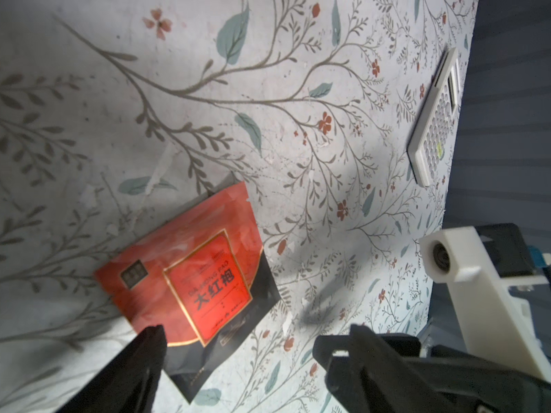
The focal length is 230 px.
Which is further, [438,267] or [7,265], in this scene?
[438,267]

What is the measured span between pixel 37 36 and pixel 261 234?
128 mm

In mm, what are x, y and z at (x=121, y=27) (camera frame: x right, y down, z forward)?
(-59, -65, 84)

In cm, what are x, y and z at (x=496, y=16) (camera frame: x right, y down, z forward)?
(39.5, -32.1, 45.7)

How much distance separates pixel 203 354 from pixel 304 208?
0.111 metres

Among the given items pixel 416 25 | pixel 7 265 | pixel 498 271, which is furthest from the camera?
pixel 416 25

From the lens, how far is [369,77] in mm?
218

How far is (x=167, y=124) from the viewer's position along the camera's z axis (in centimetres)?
10.0

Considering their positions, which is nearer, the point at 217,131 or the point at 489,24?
the point at 217,131

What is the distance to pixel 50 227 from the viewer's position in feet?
0.250

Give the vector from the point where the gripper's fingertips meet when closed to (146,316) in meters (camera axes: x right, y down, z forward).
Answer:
(-0.051, -0.002, 0.007)

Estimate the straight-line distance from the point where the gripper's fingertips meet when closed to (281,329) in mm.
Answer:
93

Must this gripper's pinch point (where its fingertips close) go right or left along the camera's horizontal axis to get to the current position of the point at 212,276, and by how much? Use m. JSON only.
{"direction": "left", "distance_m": 0.026}

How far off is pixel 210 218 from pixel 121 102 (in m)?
0.062

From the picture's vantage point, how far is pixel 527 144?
0.446 m

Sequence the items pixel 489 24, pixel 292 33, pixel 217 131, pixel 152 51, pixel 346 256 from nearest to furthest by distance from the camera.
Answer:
pixel 152 51, pixel 217 131, pixel 292 33, pixel 346 256, pixel 489 24

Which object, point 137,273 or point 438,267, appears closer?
point 137,273

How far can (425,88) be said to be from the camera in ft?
1.043

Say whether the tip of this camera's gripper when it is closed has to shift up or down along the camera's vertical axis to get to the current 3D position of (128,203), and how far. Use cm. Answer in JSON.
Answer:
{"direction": "up", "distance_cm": 5.2}

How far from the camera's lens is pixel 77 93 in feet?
0.252

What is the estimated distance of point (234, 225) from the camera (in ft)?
0.434

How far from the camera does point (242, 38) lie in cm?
12.1

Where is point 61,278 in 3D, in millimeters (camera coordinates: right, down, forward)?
(-81, 26, 80)

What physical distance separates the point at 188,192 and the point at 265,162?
2.06 inches

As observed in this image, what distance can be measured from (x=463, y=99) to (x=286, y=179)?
52.8 cm

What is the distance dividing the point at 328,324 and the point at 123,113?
0.749 feet

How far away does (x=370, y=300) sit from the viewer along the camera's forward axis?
0.292 metres
